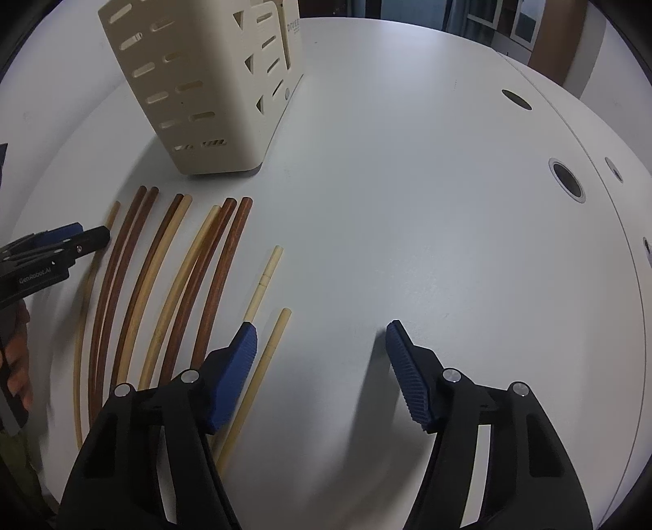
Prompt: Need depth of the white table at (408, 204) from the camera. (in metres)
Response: 0.156 m

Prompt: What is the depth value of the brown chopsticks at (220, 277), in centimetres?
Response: 13.8 cm

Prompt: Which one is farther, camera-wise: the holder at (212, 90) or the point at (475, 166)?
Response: the point at (475, 166)

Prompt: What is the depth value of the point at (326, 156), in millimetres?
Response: 175 mm

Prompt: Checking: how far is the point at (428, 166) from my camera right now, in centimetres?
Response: 17.1 cm

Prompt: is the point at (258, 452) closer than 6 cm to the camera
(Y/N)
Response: N

